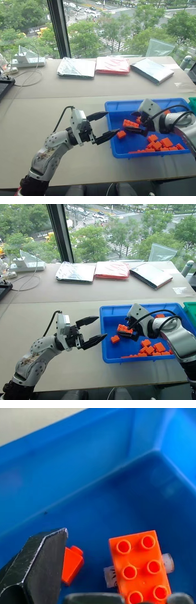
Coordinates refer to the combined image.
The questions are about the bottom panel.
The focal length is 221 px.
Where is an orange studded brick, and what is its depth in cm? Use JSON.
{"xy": [139, 567], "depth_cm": 13.5}
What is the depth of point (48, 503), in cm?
17.9
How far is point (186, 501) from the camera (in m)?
0.201
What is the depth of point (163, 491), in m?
0.203
